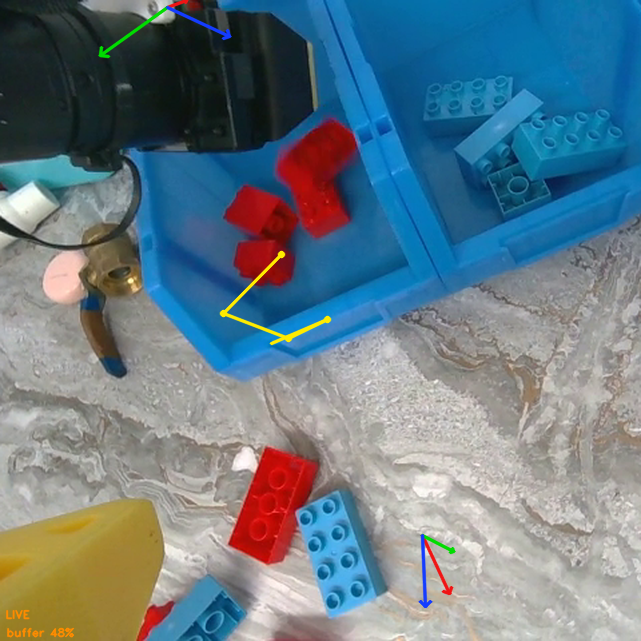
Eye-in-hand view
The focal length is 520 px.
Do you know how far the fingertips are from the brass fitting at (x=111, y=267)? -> 0.401 m.
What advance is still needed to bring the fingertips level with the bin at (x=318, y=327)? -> 0.219 m.
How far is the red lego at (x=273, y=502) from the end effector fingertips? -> 0.264 m.
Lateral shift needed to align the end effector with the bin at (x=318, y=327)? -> 0.050 m to the left.
